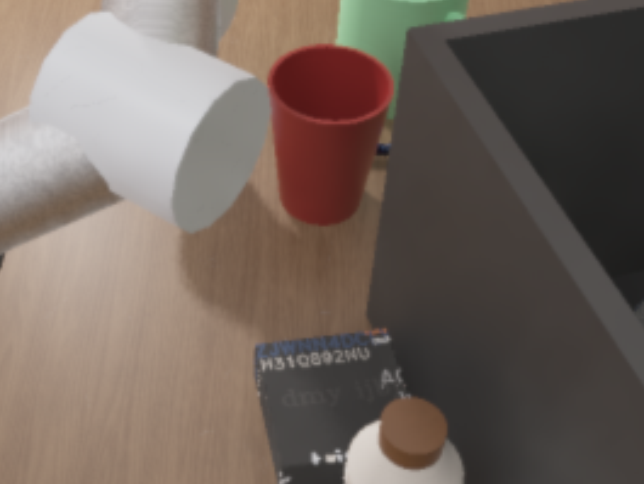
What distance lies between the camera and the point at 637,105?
0.652m

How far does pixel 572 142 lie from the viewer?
0.656m

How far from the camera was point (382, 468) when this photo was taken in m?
0.551

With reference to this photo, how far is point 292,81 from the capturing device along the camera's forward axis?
29.85 inches

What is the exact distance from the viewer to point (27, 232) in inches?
14.45

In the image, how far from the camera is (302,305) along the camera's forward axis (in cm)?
73.4
